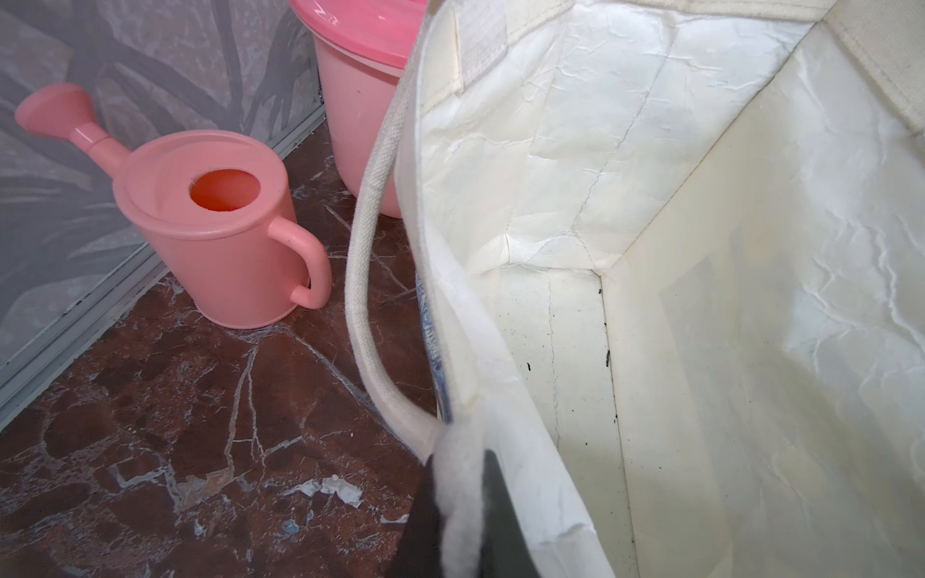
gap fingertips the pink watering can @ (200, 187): 23.9 centimetres
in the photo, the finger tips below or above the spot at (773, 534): above
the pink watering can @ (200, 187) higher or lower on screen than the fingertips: higher
